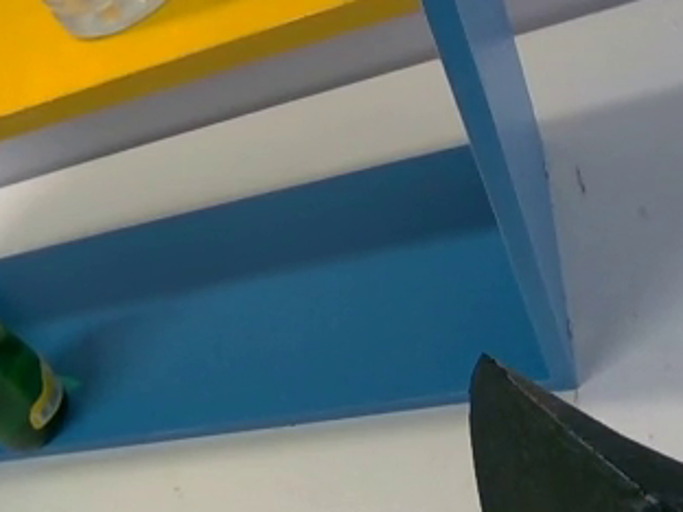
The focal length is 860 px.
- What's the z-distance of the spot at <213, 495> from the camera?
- 51.8 centimeters
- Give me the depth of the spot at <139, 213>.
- 71.6 centimeters
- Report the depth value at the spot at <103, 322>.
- 63.3 centimeters
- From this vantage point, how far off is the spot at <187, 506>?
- 52.0 centimeters
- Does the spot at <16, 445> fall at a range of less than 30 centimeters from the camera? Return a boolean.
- False
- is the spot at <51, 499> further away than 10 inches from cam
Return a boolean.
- True
